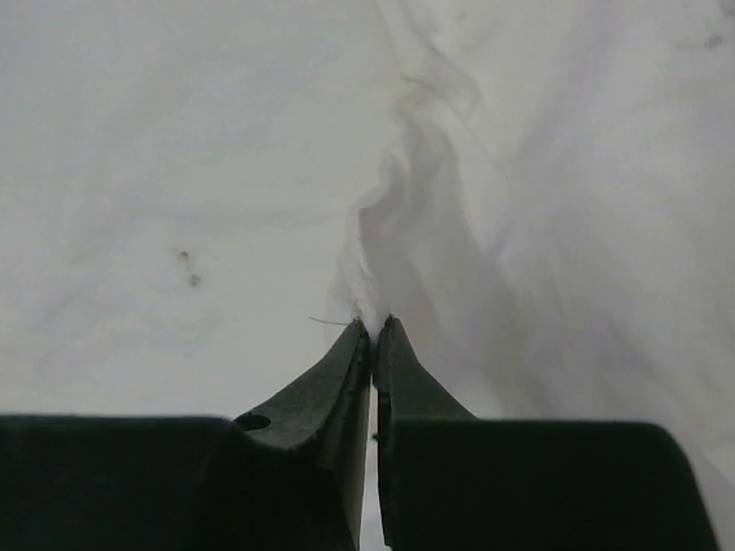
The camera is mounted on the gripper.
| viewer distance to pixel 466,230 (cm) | 18.4 |
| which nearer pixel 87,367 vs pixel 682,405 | pixel 682,405 |
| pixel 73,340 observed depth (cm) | 25.0 |
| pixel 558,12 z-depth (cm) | 15.3 |
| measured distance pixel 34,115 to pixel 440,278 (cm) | 17.2 |
